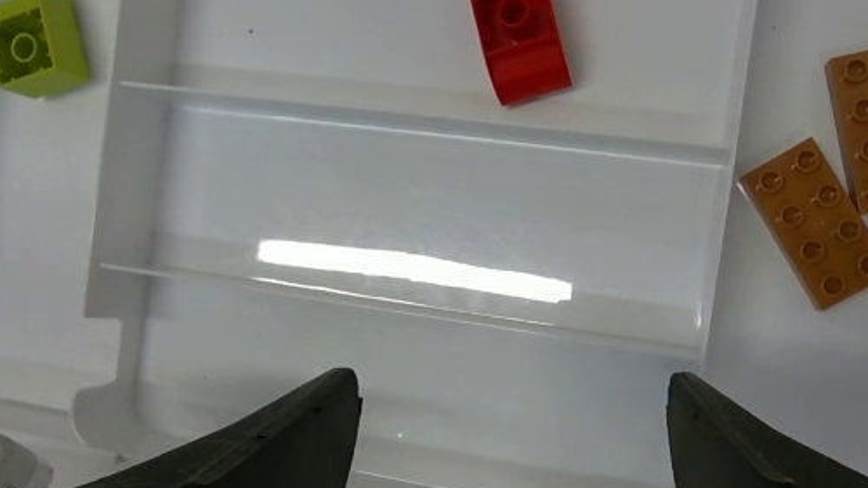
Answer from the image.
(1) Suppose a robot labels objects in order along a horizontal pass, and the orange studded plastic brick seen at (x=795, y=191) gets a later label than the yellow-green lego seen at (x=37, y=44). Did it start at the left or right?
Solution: left
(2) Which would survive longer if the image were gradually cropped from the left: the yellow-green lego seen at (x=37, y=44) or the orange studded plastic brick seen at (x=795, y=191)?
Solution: the orange studded plastic brick
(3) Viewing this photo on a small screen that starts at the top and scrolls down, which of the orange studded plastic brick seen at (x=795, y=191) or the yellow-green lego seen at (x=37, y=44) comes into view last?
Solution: the orange studded plastic brick
